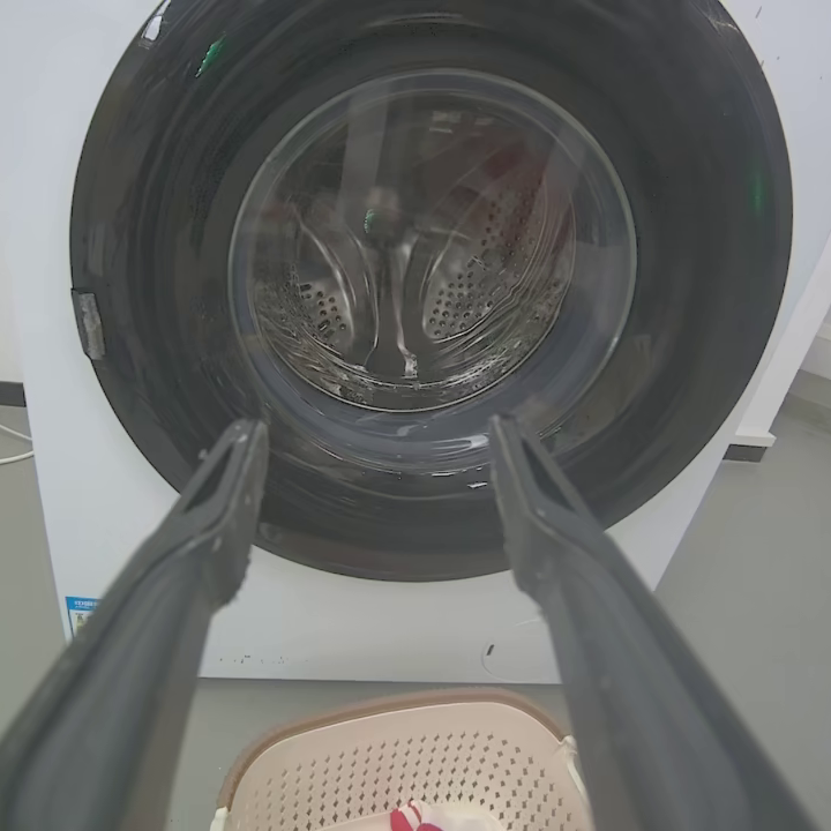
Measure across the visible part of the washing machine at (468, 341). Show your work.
True span ~ 54.1 cm
Edge pixels: (21, 341), (768, 341)
Span in pixels = 768 - 21 = 747 px
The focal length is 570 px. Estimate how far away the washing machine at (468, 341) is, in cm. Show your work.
Distance from the camera = focal length * true span / span in pixels = 570 * 54.1 / 747 = 41.3 cm
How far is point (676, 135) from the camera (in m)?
0.35
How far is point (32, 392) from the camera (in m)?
0.43
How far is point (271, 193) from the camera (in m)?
0.40
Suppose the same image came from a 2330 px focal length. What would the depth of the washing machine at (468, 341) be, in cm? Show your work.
Distance from the camera = focal length * true span / span in pixels = 2330 * 54.1 / 747 = 168.7 cm
